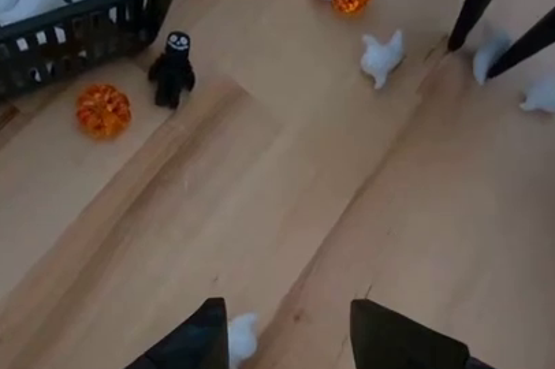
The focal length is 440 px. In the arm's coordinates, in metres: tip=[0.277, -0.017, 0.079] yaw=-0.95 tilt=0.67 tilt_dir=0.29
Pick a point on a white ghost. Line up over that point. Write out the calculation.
White ghost: pixel (244, 342)
Where the gripper would land: (237, 341)
Offset right in the image ≈ 0.002 m
Offset up in the image ≈ 0.000 m
Image right, in the arm's axes = (cos(yaw), sin(yaw)) = (cos(-0.95), sin(-0.95)) = (0.582, -0.813)
Image up, in the arm's axes = (-sin(yaw), cos(yaw)) = (0.813, 0.582)
Move = offset right × image right + offset up × image up = 0.002 × (0.582, -0.813) + 0.000 × (0.813, 0.582) = (0.001, -0.002) m
Target = tip + move = (0.277, -0.017) + (0.001, -0.002) = (0.278, -0.019) m
Distance to move = √(0.001² + (-0.002)²) = 0.002 m
Lined up before the move (within 0.02 m)? 0.002 < 0.02, so yes
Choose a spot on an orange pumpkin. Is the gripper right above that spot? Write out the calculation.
Orange pumpkin: pixel (103, 111)
Where the gripper would land: (237, 341)
Offset right in the image ≈ -0.061 m
Offset up in the image ≈ 0.097 m
Image right, in the arm's axes = (cos(yaw), sin(yaw)) = (cos(-0.95), sin(-0.95)) = (0.582, -0.813)
Image up, in the arm's axes = (-sin(yaw), cos(yaw)) = (0.813, 0.582)
Move = offset right × image right + offset up × image up = -0.061 × (0.582, -0.813) + 0.097 × (0.813, 0.582) = (0.043, 0.106) m
Target = tip + move = (0.277, -0.017) + (0.043, 0.106) = (0.320, 0.089) m
Distance to move = √(0.043² + 0.106²) = 0.114 m
Lined up (within 0.02 m)? 0.114 ≥ 0.02, so no
